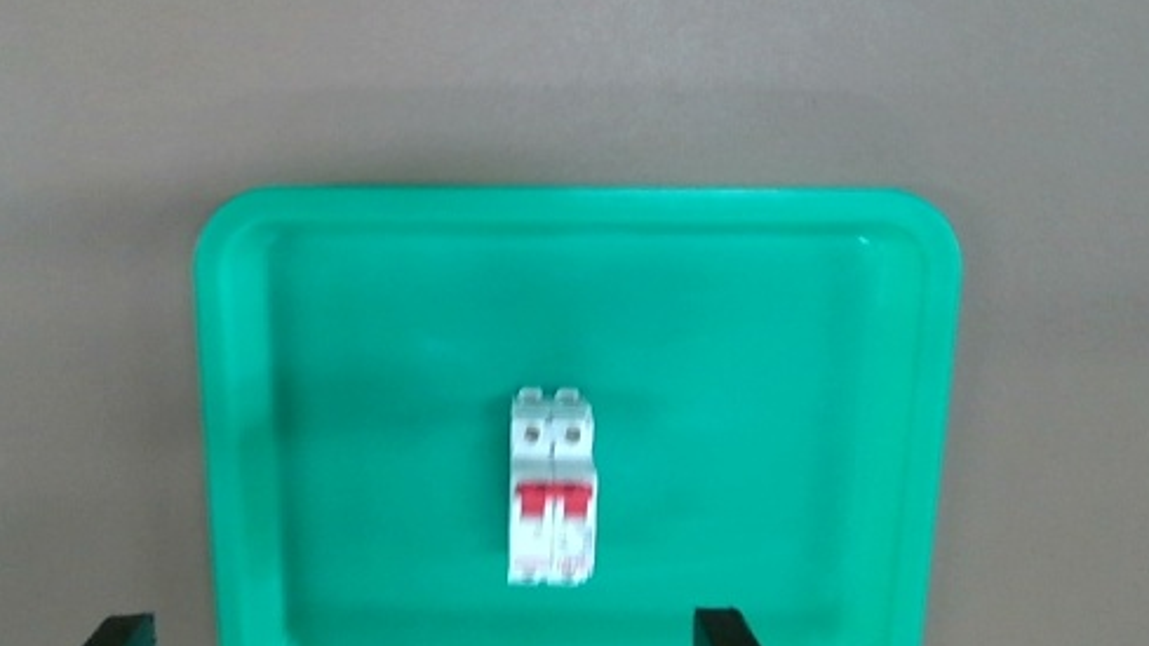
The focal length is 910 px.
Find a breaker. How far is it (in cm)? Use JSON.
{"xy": [553, 482], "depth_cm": 37.3}
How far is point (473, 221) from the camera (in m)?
0.406
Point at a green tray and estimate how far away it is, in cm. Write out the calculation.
Pixel: (271, 435)
Edge pixels: (207, 460), (941, 460)
Apparent size = 941 − 207 = 734 px
True size ≈ 33.4 cm
Depth = focal length × true size ÷ apparent size = 910 × 33.4 ÷ 734 = 41.4 cm
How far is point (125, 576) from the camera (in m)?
0.459
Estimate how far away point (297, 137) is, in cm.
41.2
